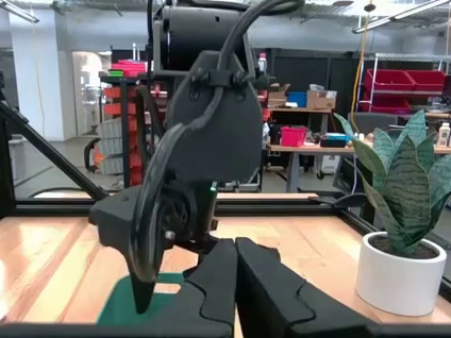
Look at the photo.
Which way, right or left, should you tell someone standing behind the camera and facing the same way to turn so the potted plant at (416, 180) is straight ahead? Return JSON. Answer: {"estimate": "right"}
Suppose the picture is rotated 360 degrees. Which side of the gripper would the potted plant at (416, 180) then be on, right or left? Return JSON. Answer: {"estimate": "right"}
